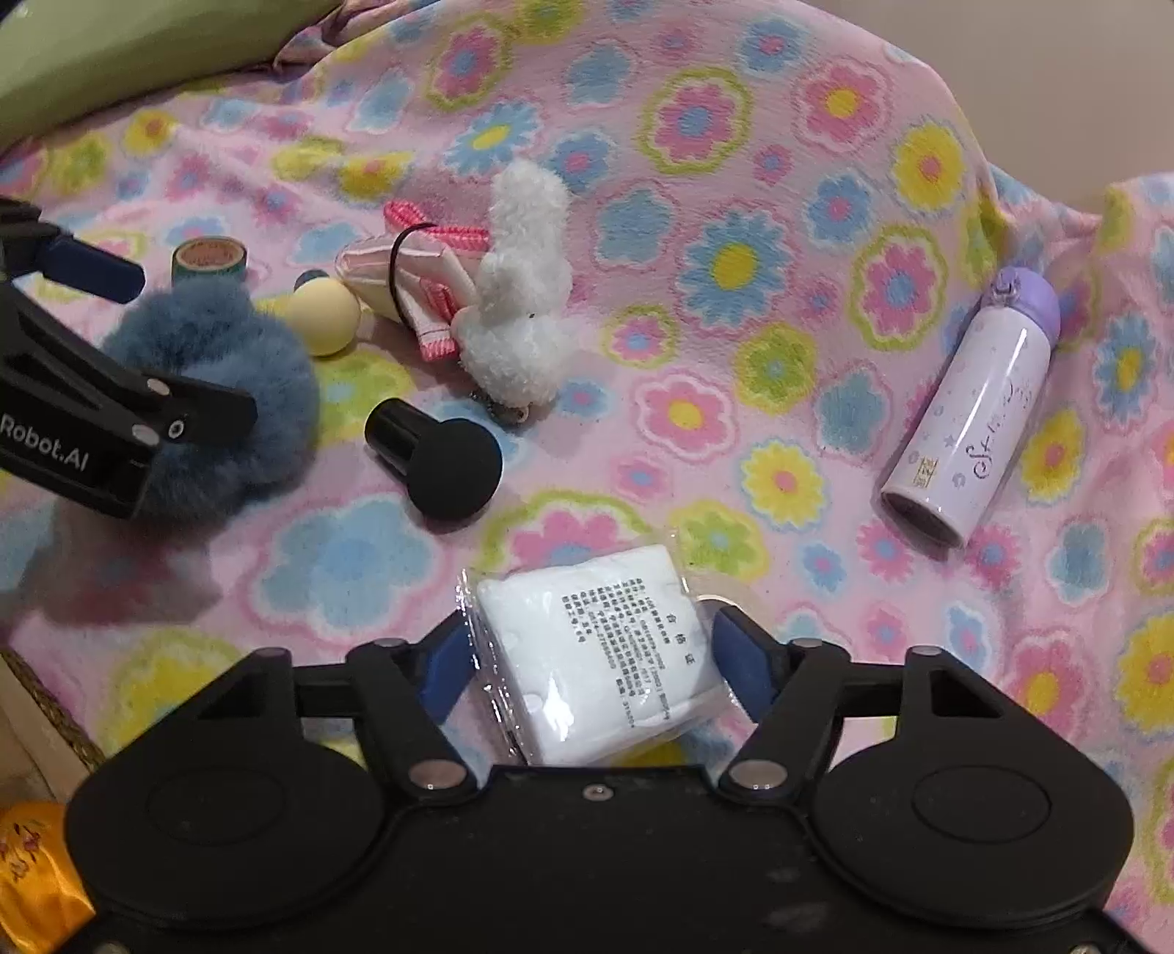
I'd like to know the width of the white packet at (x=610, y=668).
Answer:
Around 5.4 cm
